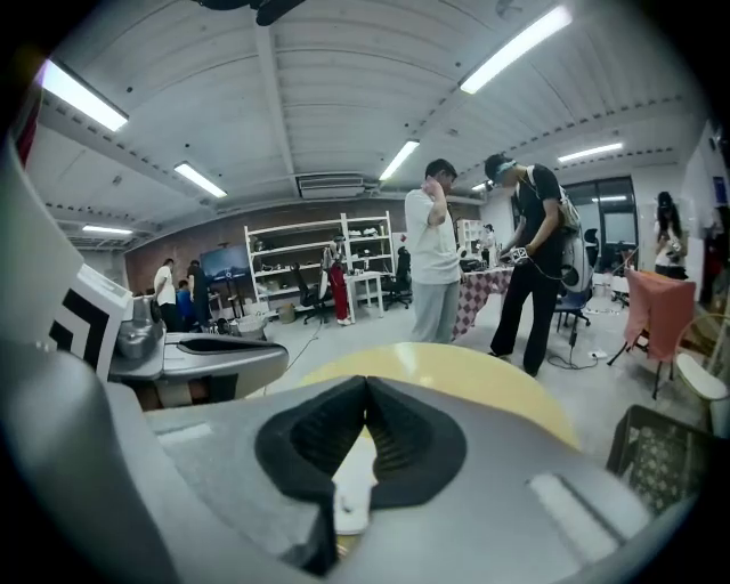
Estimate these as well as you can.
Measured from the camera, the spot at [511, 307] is 1.12 meters away.
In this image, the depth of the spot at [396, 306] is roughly 3.27 meters.
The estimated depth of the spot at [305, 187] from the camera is 2.83 meters.
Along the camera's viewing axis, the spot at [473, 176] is 3.16 meters out.
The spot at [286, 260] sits 3.37 meters from the camera.
